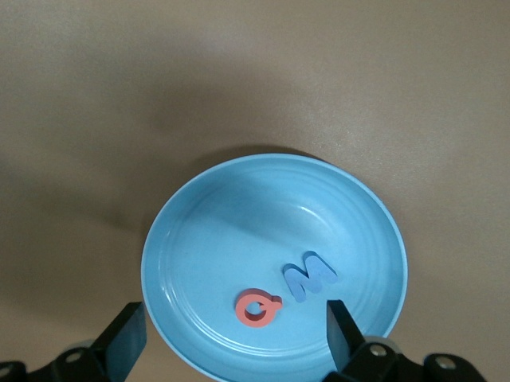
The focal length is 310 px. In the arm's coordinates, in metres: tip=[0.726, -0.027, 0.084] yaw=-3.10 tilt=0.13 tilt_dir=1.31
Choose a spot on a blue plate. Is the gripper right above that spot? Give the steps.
Blue plate: at (245, 219)
Going straight down, the gripper lands at: (245, 245)
Error right in the picture ≈ 0.000 m
Error up in the picture ≈ 0.021 m
Picture right, in the arm's axes = (cos(yaw), sin(yaw)) = (cos(-3.10), sin(-3.10)) = (-0.999, -0.042)
Picture up, in the arm's axes = (-sin(yaw), cos(yaw)) = (0.042, -0.999)
Move = error right × picture right + error up × picture up = 0.000 × (-0.999, -0.042) + 0.021 × (0.042, -0.999) = (0.001, -0.021) m
New position = tip + move = (0.726, -0.027) + (0.001, -0.021) = (0.727, -0.048) m
Distance to move = √(0.001² + (-0.021)²) = 0.021 m
Lined up (within 0.02 m)? 0.021 ≥ 0.02, so no
